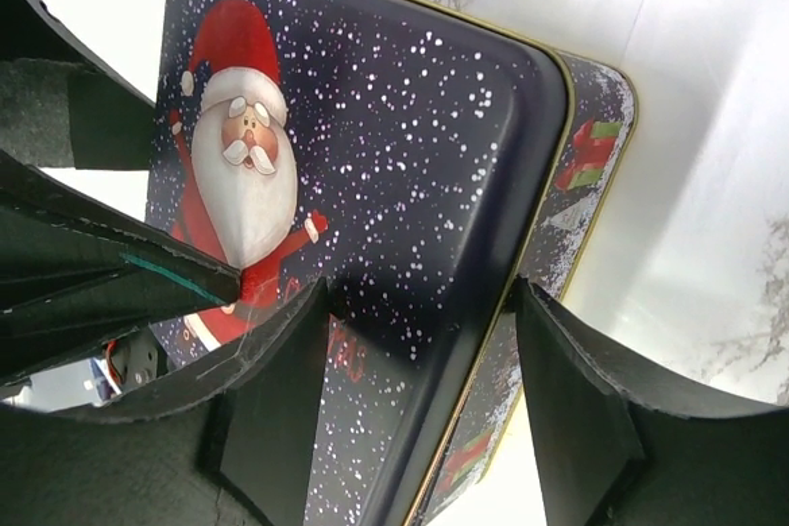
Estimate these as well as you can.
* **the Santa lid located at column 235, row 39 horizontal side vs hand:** left
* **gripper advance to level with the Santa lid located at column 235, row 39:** 76 millimetres
